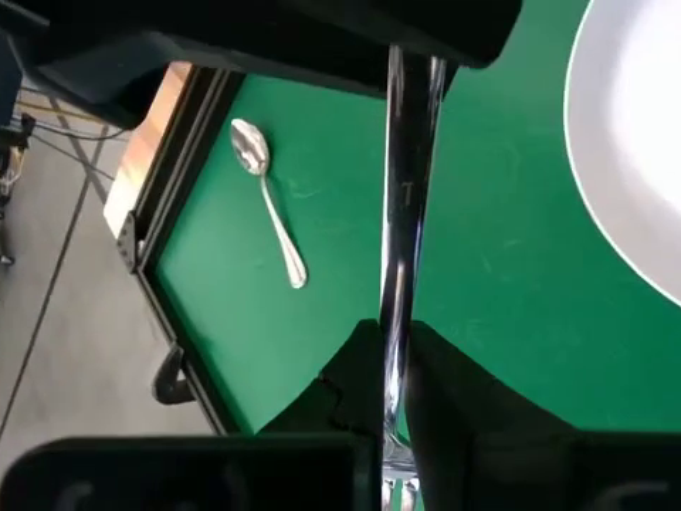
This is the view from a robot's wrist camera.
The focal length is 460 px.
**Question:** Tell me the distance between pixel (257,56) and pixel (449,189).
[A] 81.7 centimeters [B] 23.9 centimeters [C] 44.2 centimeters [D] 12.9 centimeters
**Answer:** [B] 23.9 centimeters

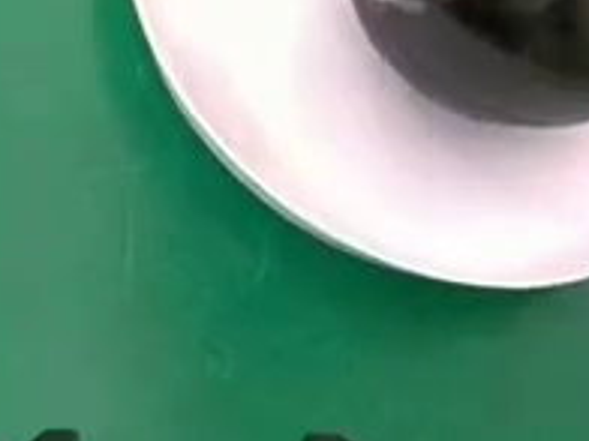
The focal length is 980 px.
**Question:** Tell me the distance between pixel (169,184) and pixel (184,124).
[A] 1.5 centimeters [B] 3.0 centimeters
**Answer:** [B] 3.0 centimeters

